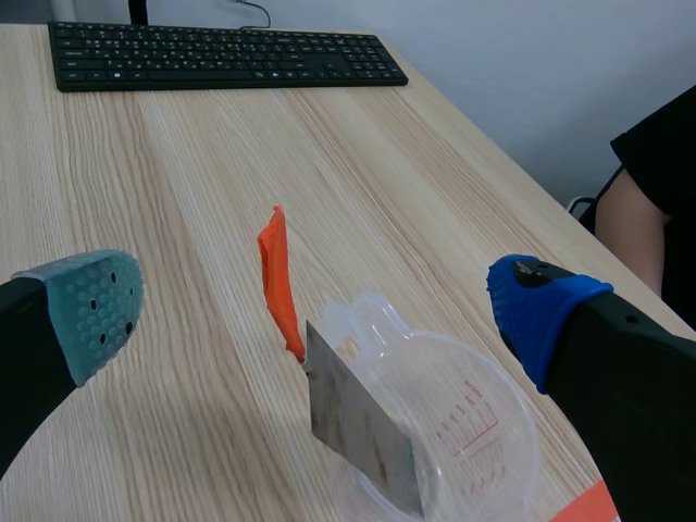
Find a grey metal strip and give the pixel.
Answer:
(358,424)

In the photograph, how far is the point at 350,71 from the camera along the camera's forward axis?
56.0cm

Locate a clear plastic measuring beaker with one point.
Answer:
[473,439]

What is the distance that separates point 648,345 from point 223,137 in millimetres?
426

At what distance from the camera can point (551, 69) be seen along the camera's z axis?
676 millimetres

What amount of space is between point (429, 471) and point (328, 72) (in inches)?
18.64

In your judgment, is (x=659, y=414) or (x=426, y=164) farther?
(x=426, y=164)

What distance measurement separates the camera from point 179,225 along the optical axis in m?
0.342

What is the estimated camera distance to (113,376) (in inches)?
10.04

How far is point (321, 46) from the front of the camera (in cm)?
57.8

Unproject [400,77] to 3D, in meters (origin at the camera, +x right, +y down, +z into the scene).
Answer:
(0.063, -0.249, 0.584)

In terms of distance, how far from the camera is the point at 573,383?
86 millimetres

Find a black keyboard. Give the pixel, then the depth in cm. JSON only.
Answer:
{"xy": [219, 54], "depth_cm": 50.2}

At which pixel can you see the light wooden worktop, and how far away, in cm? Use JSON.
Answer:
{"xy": [162, 174], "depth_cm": 37.5}

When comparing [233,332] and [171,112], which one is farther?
[171,112]

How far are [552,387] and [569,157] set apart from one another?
0.801 m

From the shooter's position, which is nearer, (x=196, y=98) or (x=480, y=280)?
(x=480, y=280)

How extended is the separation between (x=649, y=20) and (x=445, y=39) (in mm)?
290

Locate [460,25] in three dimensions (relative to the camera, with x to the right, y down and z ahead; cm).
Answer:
(16.4, -36.2, 65.5)

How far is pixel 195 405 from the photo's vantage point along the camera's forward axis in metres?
0.256

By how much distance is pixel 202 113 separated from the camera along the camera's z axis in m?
0.446
